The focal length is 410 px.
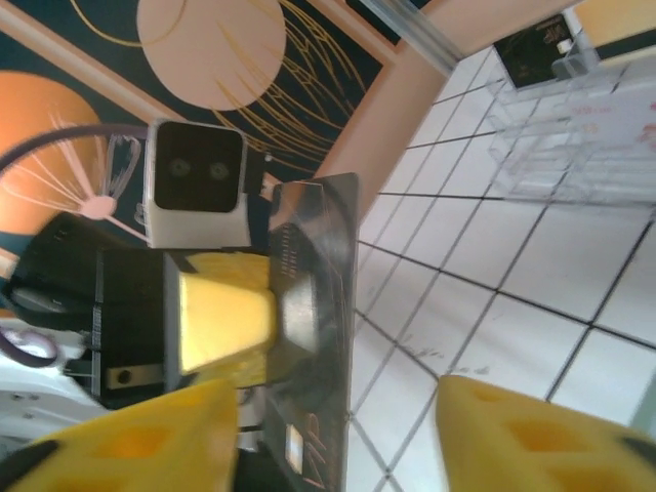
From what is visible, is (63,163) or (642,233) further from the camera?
(63,163)

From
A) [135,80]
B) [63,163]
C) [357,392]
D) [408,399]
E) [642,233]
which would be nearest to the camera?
[642,233]

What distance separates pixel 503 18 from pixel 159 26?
1.889 feet

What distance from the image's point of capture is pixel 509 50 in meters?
0.372

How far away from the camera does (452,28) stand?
0.748m

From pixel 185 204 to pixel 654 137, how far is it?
0.314 metres

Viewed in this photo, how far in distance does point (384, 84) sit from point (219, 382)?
31.74 inches

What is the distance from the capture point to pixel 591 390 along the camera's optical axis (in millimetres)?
264

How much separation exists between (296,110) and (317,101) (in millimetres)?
43

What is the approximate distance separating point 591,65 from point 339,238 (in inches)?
13.03

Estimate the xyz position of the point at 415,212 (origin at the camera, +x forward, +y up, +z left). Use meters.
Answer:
(0.600, 0.056, -0.130)

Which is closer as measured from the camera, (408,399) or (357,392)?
(408,399)

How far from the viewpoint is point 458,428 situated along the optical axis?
0.077 m

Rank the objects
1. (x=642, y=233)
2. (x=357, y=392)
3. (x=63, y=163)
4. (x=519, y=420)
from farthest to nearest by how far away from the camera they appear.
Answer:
(x=63, y=163), (x=357, y=392), (x=642, y=233), (x=519, y=420)

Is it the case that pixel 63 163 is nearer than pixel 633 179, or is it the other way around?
pixel 633 179

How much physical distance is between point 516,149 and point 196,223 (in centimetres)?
40.9

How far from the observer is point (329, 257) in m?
0.096

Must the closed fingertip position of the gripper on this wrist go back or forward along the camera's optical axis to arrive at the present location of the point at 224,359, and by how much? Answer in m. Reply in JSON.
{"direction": "forward", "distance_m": 0.035}

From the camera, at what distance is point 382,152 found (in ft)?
2.647

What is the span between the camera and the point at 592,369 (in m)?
0.271

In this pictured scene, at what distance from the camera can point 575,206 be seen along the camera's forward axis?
1.162 ft

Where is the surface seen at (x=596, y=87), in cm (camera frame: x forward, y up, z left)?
(31.2, 12.7, -20.9)

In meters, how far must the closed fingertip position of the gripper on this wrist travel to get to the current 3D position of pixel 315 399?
0.012

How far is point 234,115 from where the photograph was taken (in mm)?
732

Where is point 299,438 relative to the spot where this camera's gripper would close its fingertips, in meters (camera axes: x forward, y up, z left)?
(0.017, -0.017, 0.010)

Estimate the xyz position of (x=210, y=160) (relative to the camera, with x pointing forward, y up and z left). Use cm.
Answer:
(19.2, 4.3, 5.5)

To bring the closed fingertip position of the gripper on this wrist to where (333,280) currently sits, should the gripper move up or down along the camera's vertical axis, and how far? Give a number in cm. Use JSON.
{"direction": "up", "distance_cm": 2.7}
